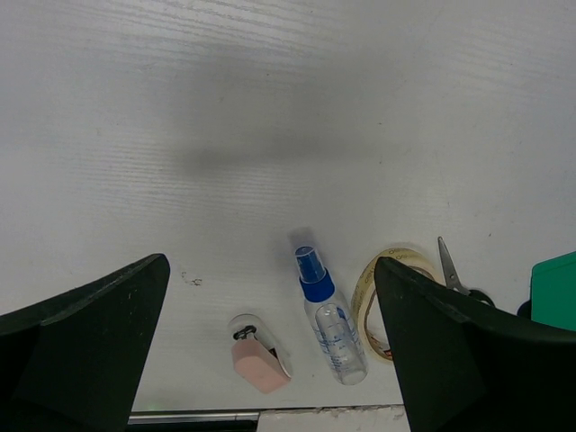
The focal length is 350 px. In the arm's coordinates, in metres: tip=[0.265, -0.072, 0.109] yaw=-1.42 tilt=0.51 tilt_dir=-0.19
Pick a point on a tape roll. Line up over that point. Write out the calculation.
Tape roll: at (364, 292)
Spot straight below the gripper: (249, 191)
Gap right in the image ~ 0.085 m
Gap up in the image ~ -0.082 m
Image right, in the arm's axes = (cos(yaw), sin(yaw)) = (cos(-1.42), sin(-1.42)) = (0.150, -0.989)
Image up, in the arm's axes = (-sin(yaw), cos(yaw)) = (0.989, 0.150)
Move = gap right * image right + gap up * image up = 0.085 * (0.150, -0.989) + (-0.082) * (0.989, 0.150) = (-0.068, -0.096) m
Goal = tip + move = (0.265, -0.072) + (-0.068, -0.096) = (0.197, -0.168) m
Length of the move = sqrt((-0.068)**2 + (-0.096)**2) = 0.118 m
Lined up already (within 0.02 m)? 0.118 >= 0.02, so no
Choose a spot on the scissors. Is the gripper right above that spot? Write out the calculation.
Scissors: at (453, 281)
Spot straight below the gripper: (249, 191)
Gap right in the image ~ 0.163 m
Gap up in the image ~ -0.082 m
Image right, in the arm's axes = (cos(yaw), sin(yaw)) = (cos(-1.42), sin(-1.42)) = (0.150, -0.989)
Image up, in the arm's axes = (-sin(yaw), cos(yaw)) = (0.989, 0.150)
Move = gap right * image right + gap up * image up = 0.163 * (0.150, -0.989) + (-0.082) * (0.989, 0.150) = (-0.057, -0.174) m
Goal = tip + move = (0.265, -0.072) + (-0.057, -0.174) = (0.208, -0.246) m
Length of the move = sqrt((-0.057)**2 + (-0.174)**2) = 0.183 m
Lined up (within 0.02 m)? 0.183 >= 0.02, so no
